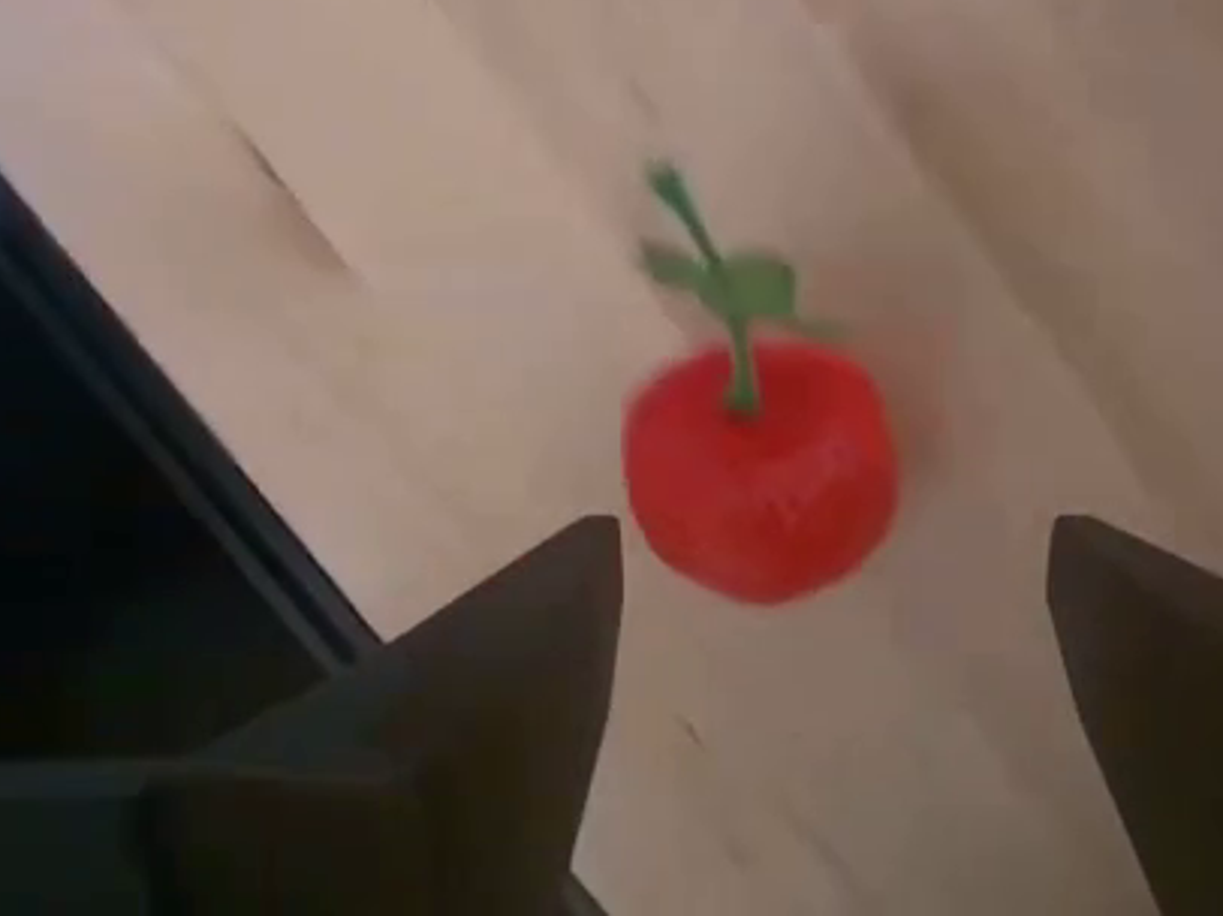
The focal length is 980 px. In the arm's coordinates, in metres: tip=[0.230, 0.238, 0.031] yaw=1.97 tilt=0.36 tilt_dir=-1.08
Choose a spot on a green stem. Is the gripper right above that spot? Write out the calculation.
Green stem: pixel (742, 369)
Where the gripper would land: (942, 374)
Offset right in the picture ≈ -0.023 m
Offset up in the picture ≈ 0.007 m
Picture right, in the arm's axes = (cos(yaw), sin(yaw)) = (cos(1.97), sin(1.97)) = (-0.389, 0.921)
Picture up, in the arm's axes = (-sin(yaw), cos(yaw)) = (-0.921, -0.389)
Move = offset right × picture right + offset up × picture up = -0.023 × (-0.389, 0.921) + 0.007 × (-0.921, -0.389) = (0.002, -0.024) m
Goal = tip + move = (0.230, 0.238) + (0.002, -0.024) = (0.232, 0.214) m
Length of the move = √(0.002² + (-0.024)²) = 0.024 m
Lined up (within 0.02 m)? 0.024 ≥ 0.02, so no
